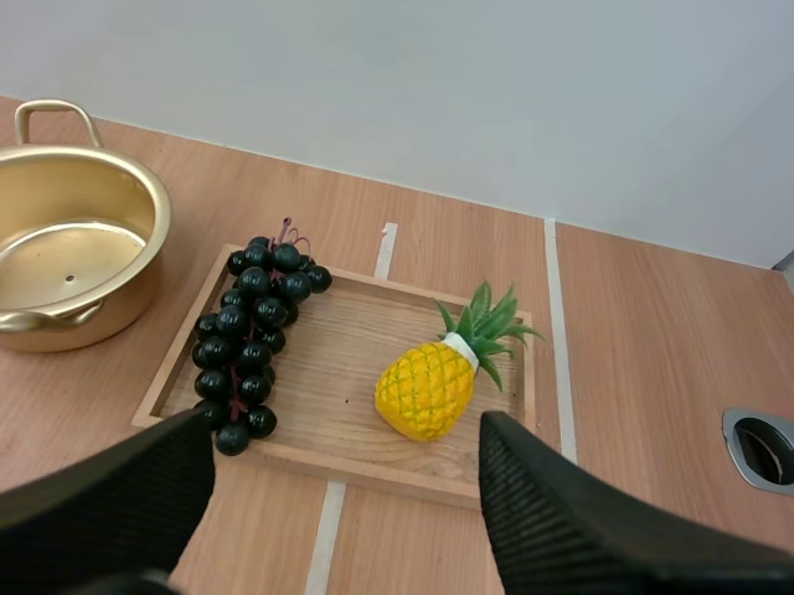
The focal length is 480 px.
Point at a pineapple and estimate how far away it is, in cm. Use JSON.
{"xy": [423, 393], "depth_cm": 29.9}
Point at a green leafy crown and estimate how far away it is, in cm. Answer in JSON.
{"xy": [480, 325], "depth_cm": 34.0}
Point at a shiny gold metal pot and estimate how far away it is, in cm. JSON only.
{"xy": [83, 210], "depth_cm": 39.1}
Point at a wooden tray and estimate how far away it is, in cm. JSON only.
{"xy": [354, 327], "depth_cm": 38.6}
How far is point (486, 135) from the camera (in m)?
0.453
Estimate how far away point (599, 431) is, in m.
0.377
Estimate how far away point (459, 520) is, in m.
0.320
